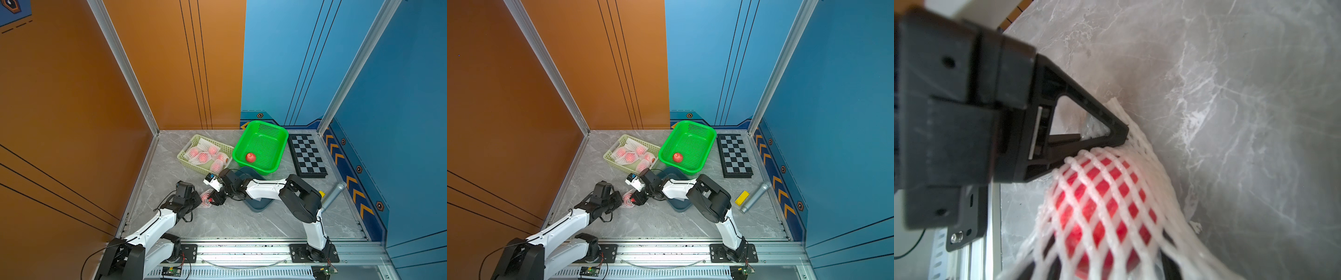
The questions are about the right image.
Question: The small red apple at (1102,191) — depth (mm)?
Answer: Depth: 82 mm.

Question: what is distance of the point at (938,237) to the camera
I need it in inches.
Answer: 9.1 in or so.

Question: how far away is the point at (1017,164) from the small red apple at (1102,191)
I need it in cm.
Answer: Roughly 4.6 cm.

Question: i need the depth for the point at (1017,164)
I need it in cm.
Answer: 8.2 cm.

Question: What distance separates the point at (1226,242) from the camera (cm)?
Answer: I'd estimate 9.6 cm.

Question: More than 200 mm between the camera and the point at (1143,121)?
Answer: No.

